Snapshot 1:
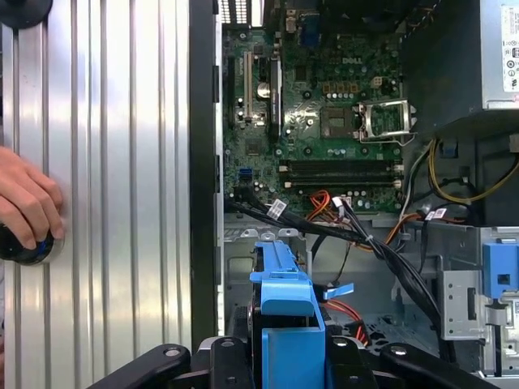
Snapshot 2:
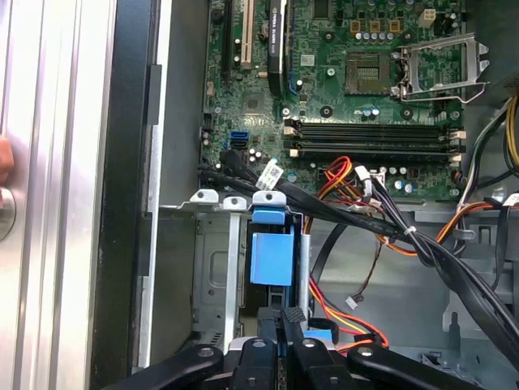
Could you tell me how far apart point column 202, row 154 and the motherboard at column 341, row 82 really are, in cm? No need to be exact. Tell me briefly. Around 15 centimeters.
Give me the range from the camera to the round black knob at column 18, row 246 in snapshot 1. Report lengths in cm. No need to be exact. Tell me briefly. About 38 centimeters from the camera.
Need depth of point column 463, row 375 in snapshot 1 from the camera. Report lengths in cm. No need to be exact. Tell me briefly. 9 centimeters.
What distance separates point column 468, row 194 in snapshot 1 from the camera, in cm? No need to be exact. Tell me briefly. It's roughly 43 centimeters from the lens.
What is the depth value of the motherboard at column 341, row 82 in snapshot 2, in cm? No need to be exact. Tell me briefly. Somewhere near 31 centimeters.
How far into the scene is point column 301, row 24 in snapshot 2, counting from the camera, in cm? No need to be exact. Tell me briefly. Roughly 32 centimeters from the viewpoint.
